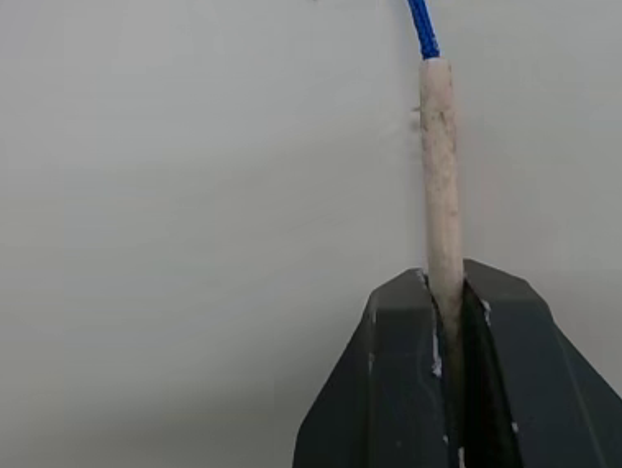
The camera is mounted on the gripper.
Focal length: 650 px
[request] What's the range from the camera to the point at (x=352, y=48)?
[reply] Roughly 4.5 in.
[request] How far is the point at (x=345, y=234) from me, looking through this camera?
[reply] Roughly 4.2 in.
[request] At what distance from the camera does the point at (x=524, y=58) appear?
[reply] Roughly 4.3 in.
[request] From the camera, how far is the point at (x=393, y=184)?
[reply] Roughly 4.2 in.
